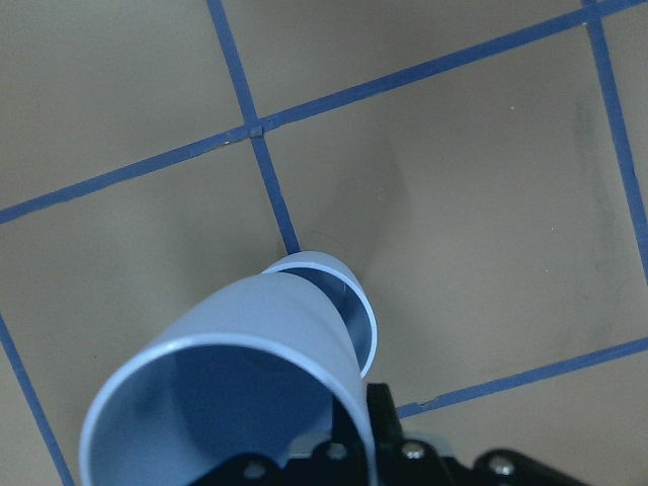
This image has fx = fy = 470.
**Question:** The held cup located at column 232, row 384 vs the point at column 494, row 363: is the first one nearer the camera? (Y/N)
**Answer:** Y

